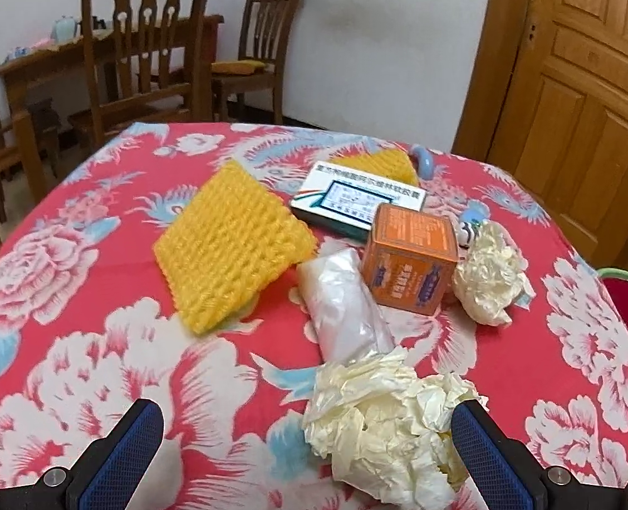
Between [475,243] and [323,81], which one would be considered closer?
[475,243]

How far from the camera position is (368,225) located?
0.234 m

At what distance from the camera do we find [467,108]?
121.0cm

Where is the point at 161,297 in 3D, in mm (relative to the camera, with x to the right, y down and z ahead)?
(-90, 23, 188)

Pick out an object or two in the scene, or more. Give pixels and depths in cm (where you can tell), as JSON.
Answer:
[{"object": "white medicine box", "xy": [357, 197], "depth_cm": 24.6}, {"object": "yellow foam net", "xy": [229, 251]}, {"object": "clear plastic bag", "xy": [346, 305]}, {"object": "crumpled cream paper ball", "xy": [389, 436], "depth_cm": 9.7}, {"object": "orange box", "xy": [410, 255], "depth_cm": 17.6}, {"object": "red floral tablecloth", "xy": [94, 367], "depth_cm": 14.5}]

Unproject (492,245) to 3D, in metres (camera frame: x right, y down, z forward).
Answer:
(0.111, -0.009, 0.195)

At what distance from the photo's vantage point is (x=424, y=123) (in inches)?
55.34

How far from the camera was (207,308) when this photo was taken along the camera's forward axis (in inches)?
6.44

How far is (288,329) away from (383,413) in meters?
0.087

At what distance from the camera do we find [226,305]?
0.538ft

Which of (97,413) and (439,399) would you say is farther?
(97,413)

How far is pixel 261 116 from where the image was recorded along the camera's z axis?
6.640 ft

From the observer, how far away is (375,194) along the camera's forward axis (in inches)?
9.65

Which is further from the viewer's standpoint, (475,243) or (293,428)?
(475,243)

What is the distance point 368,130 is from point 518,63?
82.5cm

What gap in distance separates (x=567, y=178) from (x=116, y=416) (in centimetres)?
169.3

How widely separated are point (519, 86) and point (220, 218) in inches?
63.48

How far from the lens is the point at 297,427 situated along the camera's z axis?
0.447 feet
